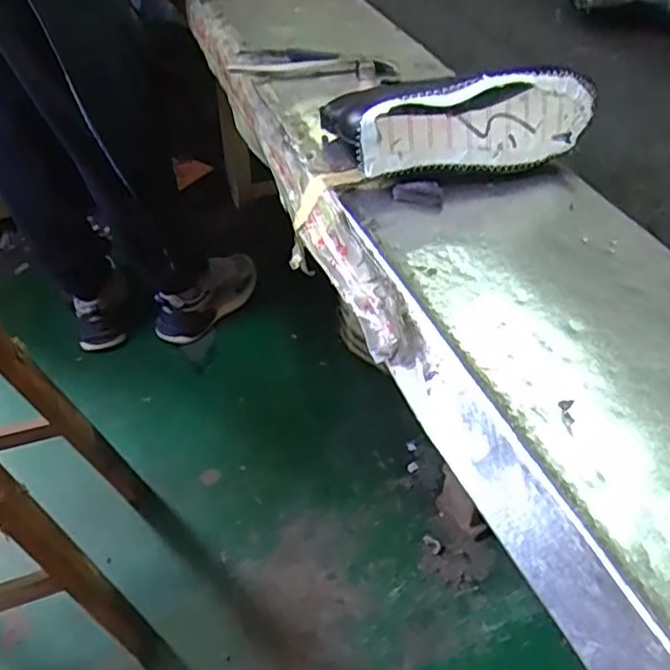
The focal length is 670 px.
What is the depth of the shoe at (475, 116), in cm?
65.2
